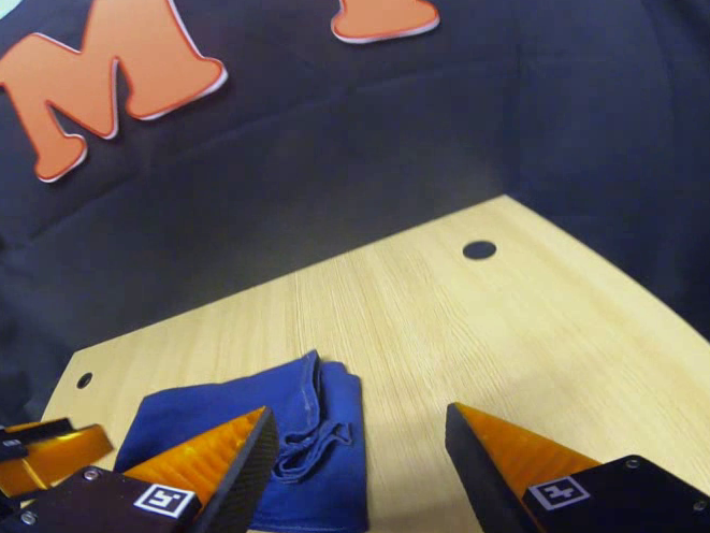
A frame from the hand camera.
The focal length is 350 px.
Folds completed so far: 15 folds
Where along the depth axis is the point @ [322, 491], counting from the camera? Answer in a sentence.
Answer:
Along the camera's viewing axis, the point @ [322, 491] is 262 mm out.
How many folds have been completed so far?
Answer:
15 folds
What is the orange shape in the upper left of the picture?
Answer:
It is a large orange letter M against the dark backdrop.
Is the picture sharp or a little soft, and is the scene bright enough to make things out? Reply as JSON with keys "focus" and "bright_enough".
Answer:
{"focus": "a little soft", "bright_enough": true}
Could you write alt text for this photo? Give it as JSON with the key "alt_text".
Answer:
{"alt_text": "A folded blue cloth on a pale wooden table between orange and black gripper fingers, with orange letters on a dark backdrop behind."}
